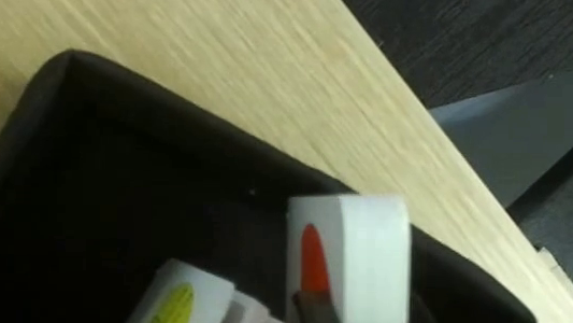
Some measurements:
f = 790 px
- what depth is the spot at 217,179 at
- The spot at 217,179 sits about 0.273 meters away.
- Measure the spot at 28,215 to the spot at 217,179, straight line.
- It comes to 0.066 meters.
- How far from the camera would you say the spot at 65,44 is?
- 0.280 meters.
- please estimate depth for the spot at 112,11
- The depth is 0.284 meters.
- Is the camera closer to the spot at 474,150 than to the spot at 28,215? True or false?
- False
